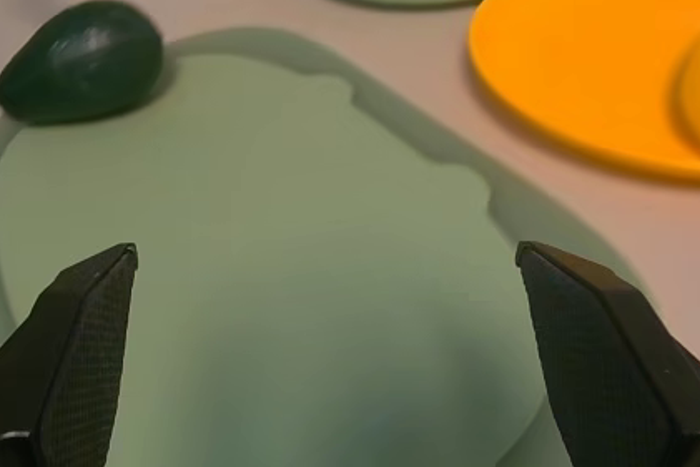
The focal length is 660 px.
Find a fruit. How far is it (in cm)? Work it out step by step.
Location: (92, 65)
Edges: (63, 10), (90, 118)
Apparent span = sqrt((90 - 63)**2 + (118 - 10)**2) = 111 px
Actual span ~ 5.4 cm
Depth = focal length * actual span / apparent span = 660 * 5.4 / 111 = 32.1 cm
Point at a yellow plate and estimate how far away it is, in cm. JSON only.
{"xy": [584, 40], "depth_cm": 31.9}
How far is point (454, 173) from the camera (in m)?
0.274
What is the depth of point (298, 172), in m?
0.291
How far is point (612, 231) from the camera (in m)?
0.238
